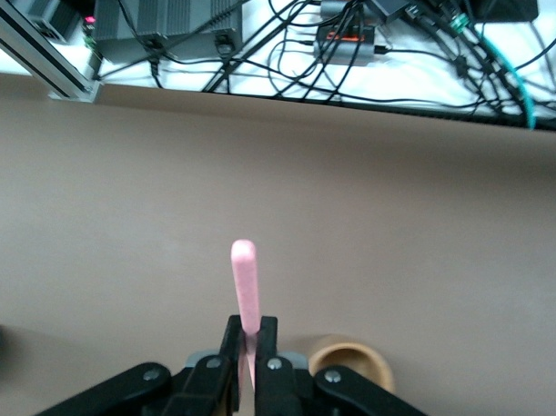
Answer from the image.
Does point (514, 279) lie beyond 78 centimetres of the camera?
no
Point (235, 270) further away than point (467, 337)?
no
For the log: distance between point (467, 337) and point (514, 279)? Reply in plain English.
In the real scene, point (467, 337) and point (514, 279) are separated by 9.8 centimetres, point to point.
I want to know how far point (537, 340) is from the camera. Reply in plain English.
Judging by eye, point (537, 340) is 42.9 centimetres from the camera.
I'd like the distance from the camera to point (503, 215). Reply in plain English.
From the viewpoint of this photo, point (503, 215) is 47.2 centimetres away.
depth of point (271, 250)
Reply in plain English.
In camera coordinates, point (271, 250) has a depth of 49.5 centimetres.
